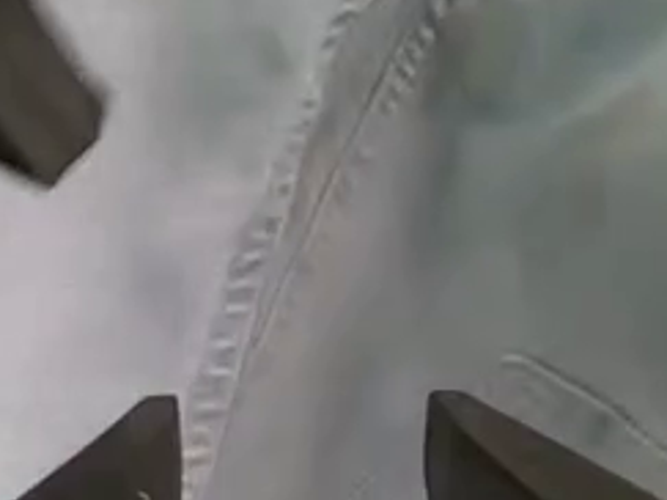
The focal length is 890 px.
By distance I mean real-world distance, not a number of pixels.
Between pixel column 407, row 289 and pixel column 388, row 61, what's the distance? 7.1 centimetres
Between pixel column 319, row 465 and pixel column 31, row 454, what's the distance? 9.4 centimetres
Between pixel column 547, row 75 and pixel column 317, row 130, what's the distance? 6.7 centimetres
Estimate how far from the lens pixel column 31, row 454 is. 25.2 centimetres
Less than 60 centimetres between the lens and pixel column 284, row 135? yes
